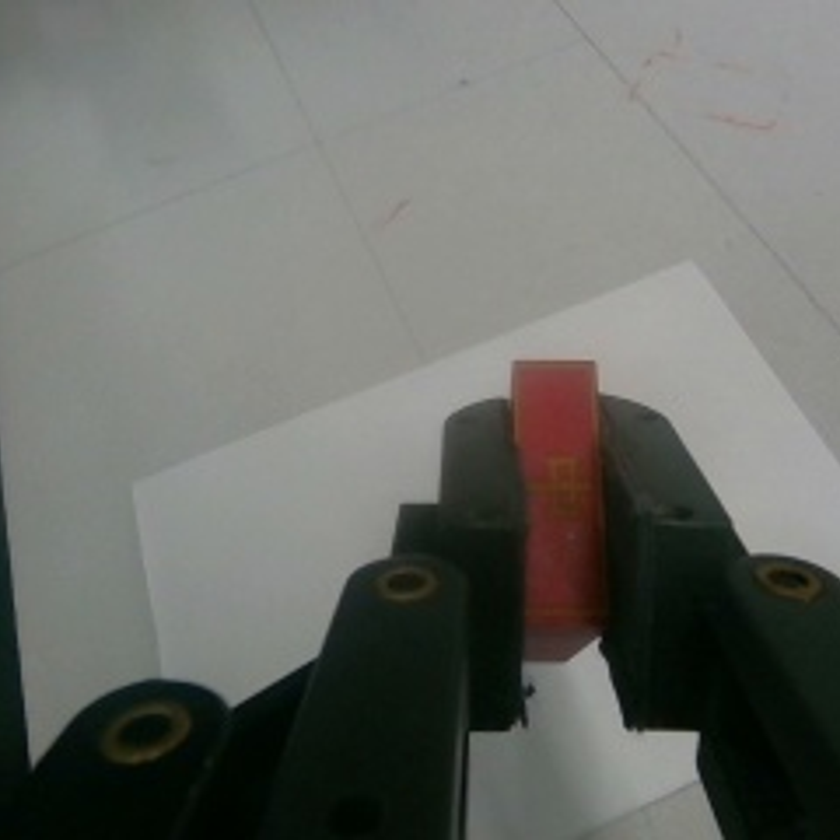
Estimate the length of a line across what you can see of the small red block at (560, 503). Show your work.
True size: about 4.0 cm
Edge pixels: (553, 363), (569, 657)
Size in pixels = sqrt((569 - 553)^2 + (657 - 363)^2) = 294 px
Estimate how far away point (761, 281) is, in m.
0.188
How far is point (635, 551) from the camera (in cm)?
7.8
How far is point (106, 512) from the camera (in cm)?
17.9
